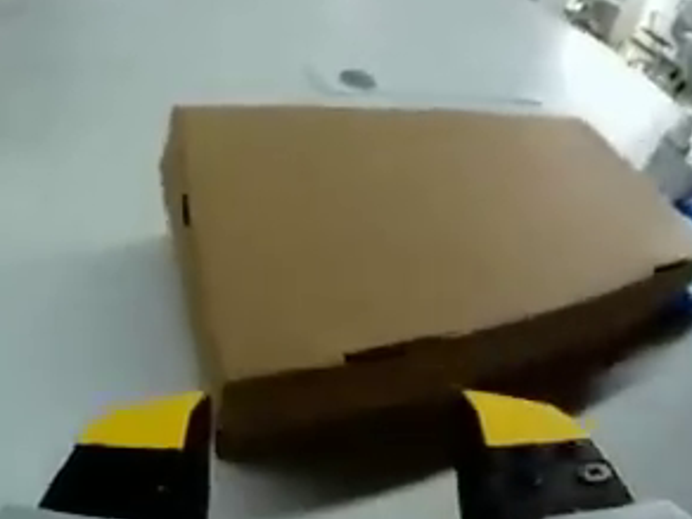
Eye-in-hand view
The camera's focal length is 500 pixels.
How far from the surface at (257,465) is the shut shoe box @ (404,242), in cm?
12.2 cm
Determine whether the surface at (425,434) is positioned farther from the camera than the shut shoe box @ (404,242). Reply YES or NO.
YES
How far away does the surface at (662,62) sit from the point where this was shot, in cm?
332.5 cm
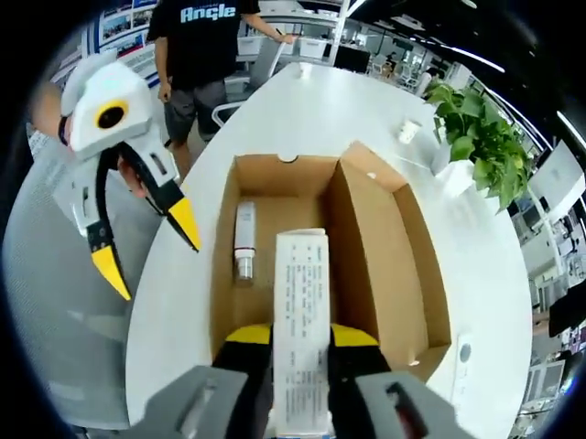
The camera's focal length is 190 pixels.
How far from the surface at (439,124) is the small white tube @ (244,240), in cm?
63.3 cm
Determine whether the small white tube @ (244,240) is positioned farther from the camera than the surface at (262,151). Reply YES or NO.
NO
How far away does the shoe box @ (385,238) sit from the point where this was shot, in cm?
24.3 cm
